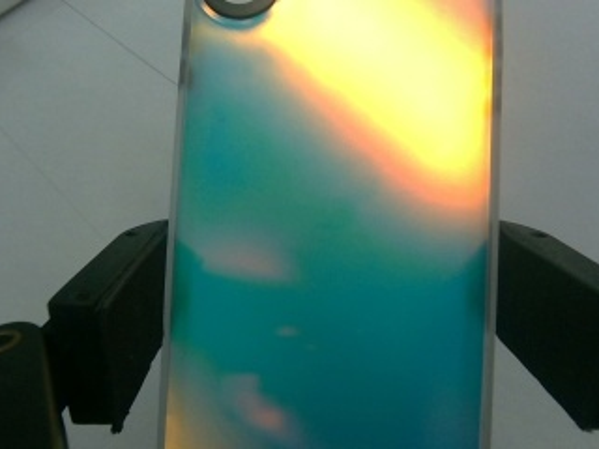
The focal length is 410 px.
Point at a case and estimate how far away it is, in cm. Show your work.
Position in the image: (334, 232)
Opposite edges: (170, 221), (494, 227)
Span in pixels = √((494 − 170)² + (227 − 221)²) = 324 px
Actual span ≈ 6.7 cm
Distance = focal length × actual span ÷ span in pixels = 410 × 6.7 ÷ 324 = 8.5 cm
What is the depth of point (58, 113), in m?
0.25
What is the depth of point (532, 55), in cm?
22.6
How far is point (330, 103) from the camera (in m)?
0.09
